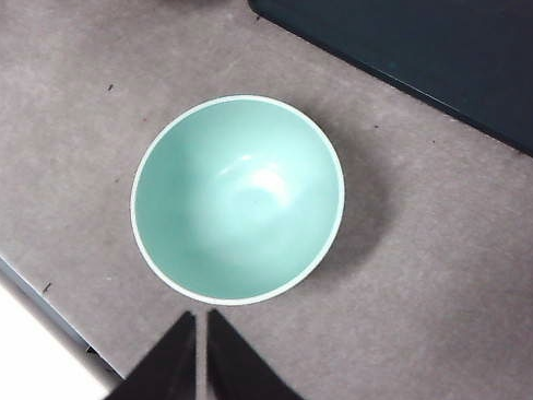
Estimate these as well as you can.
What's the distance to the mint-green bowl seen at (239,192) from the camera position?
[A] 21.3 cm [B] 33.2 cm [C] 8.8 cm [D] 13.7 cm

[B] 33.2 cm

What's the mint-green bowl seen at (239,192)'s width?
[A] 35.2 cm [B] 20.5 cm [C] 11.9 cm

[C] 11.9 cm

